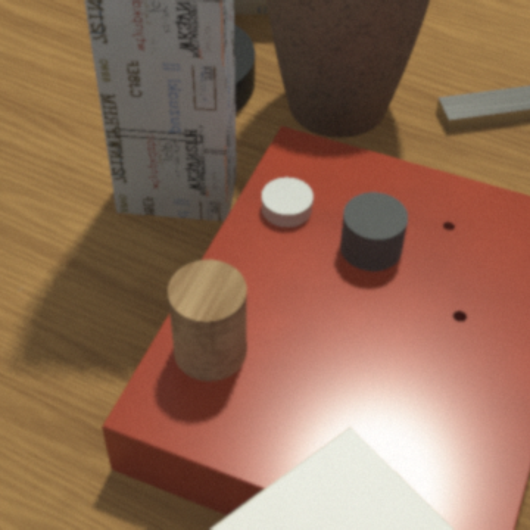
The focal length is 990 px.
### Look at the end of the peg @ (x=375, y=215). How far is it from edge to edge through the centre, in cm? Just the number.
2.5

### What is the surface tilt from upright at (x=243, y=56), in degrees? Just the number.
90

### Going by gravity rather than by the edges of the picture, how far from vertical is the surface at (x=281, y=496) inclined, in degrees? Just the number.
90

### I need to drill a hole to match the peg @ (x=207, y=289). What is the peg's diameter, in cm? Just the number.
2.7

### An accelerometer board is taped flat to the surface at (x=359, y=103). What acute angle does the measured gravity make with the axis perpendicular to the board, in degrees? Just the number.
78

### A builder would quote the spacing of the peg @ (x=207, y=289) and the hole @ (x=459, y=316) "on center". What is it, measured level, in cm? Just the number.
9.7

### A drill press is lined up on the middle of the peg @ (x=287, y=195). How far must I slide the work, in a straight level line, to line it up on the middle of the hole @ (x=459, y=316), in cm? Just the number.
8.7

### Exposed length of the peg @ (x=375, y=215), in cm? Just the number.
1.9

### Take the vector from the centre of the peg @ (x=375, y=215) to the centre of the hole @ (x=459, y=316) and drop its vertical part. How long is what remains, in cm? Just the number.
4.7

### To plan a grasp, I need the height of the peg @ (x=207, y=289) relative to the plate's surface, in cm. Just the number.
3.6

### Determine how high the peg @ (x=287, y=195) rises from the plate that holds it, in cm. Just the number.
0.8

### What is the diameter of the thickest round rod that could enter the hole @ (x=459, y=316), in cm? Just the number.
0.5

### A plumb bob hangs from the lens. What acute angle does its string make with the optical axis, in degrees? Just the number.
40

